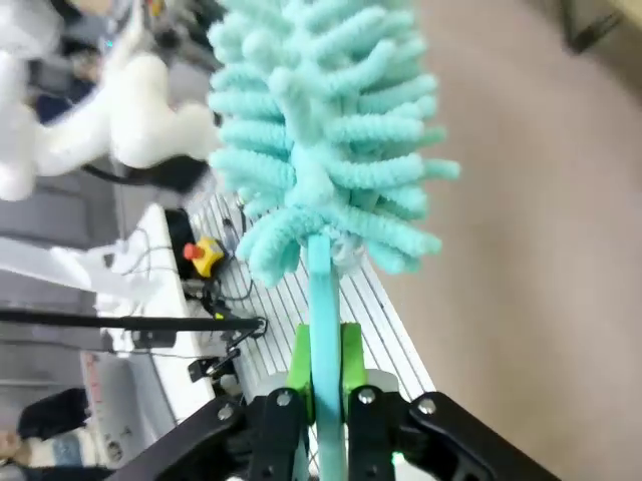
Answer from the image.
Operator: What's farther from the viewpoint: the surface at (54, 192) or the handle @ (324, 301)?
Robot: The surface at (54, 192) is more distant.
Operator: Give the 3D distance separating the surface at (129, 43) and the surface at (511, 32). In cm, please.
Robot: I get 211.8 cm.
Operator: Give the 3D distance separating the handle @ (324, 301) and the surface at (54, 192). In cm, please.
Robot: Straight line: 404.3 cm.
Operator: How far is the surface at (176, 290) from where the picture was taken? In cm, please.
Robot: 88.9 cm or so.
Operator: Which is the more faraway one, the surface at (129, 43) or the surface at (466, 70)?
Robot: It would be the surface at (129, 43).
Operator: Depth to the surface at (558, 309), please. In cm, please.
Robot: Depth: 35.8 cm.
